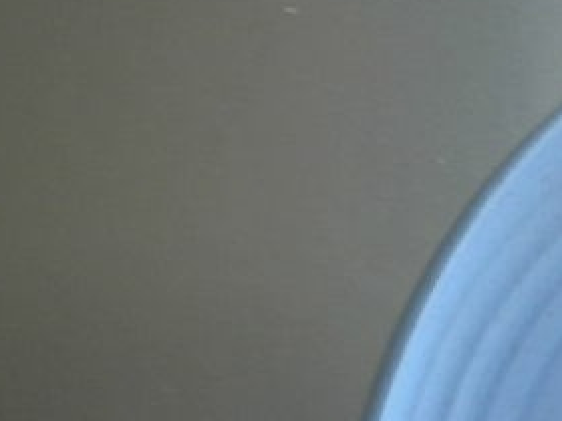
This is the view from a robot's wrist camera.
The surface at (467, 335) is 11.7 centimetres above the work surface.
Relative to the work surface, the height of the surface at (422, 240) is 0.0 centimetres.
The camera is 26.6 centimetres above the work surface.
